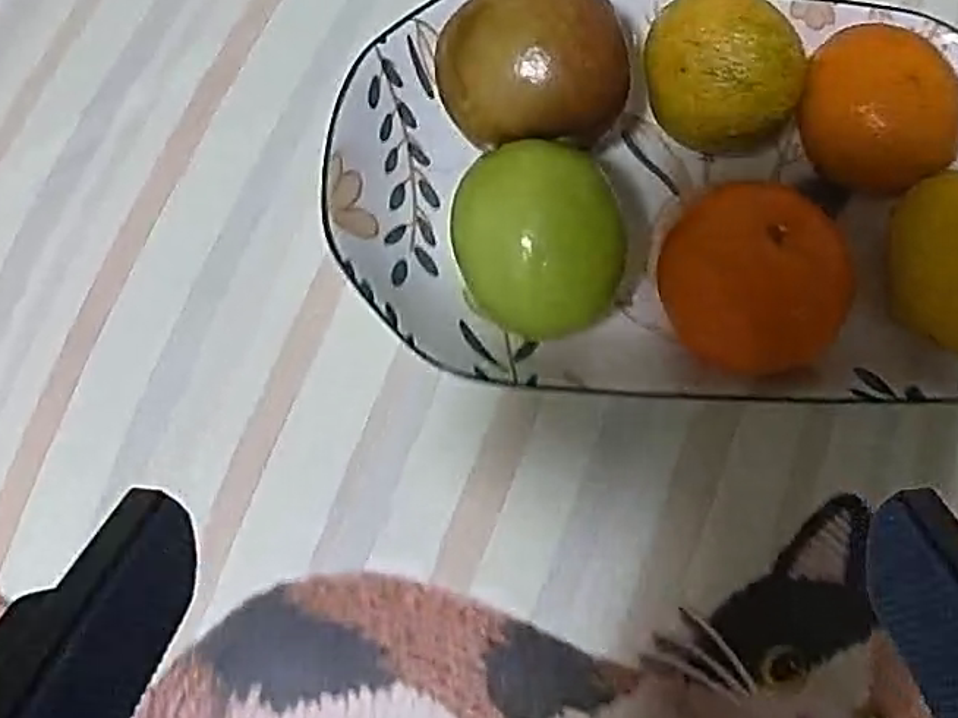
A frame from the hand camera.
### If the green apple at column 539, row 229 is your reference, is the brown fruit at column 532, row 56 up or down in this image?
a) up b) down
a

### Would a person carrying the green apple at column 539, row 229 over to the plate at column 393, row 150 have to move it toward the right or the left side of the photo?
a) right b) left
b

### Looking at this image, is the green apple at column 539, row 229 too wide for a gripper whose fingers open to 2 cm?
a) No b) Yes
b

